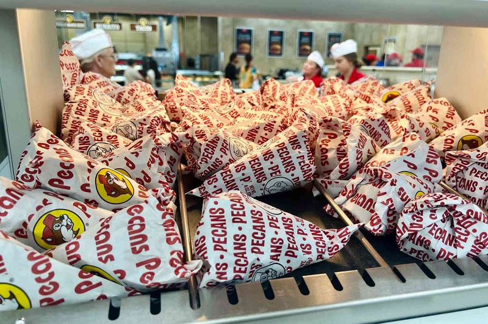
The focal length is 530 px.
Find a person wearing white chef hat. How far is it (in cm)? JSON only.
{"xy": [95, 52], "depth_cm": 308.3}
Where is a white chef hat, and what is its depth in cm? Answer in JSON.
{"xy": [90, 43], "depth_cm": 306.2}
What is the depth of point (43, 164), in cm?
130.1
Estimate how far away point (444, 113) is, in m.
1.88
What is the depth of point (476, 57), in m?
1.88
